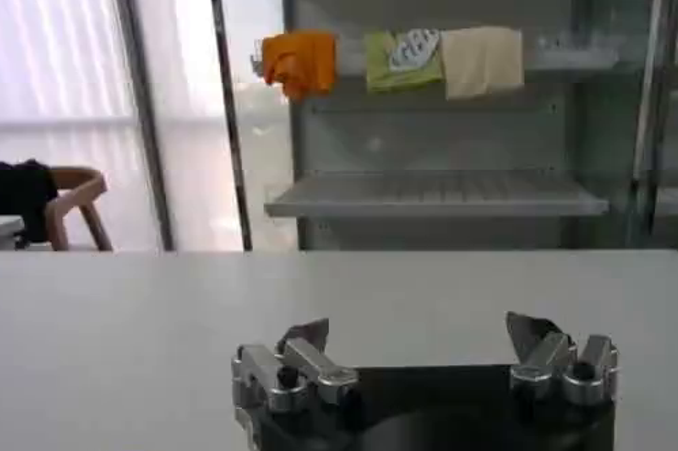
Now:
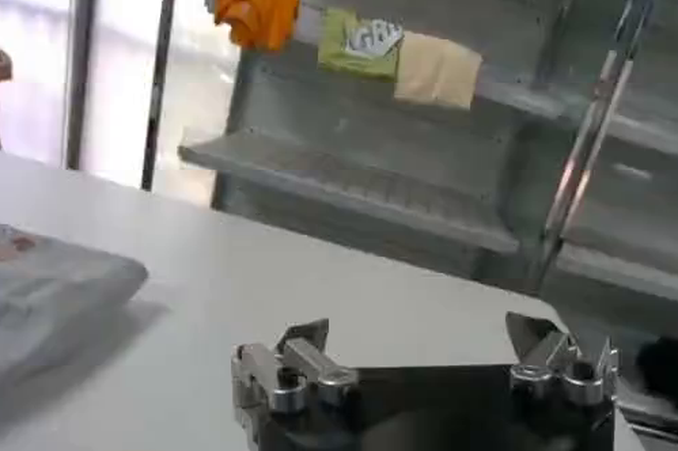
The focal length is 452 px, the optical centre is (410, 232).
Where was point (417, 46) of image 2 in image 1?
[457, 42]
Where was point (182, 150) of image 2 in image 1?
[267, 207]
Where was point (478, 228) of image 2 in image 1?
[563, 199]
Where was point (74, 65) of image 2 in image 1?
[149, 161]
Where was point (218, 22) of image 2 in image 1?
[269, 82]
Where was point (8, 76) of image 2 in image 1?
[104, 189]
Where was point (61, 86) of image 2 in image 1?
[143, 182]
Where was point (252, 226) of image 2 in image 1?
[374, 255]
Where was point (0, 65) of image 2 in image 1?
[96, 182]
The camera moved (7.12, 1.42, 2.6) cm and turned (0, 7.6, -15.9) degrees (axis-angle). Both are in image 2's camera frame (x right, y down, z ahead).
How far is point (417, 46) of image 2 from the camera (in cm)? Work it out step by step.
In image 1: (457, 42)
Lens distortion: small
Corrected for the turn = (457, 42) rotated by (0, -7.6, 15.9) degrees = (447, 56)
Parallax in x = 447 - 417 = 30 px
Pixels from centre = 447 - 410 = 37 px
Depth = (focal length × move right - pixels from centre × move ahead) / parallax = (452 × 7.12 - 37 × 2.6) / 30 = (3218.24 - 96.2) / 30 = 3122.04 / 30 = 104.1 cm
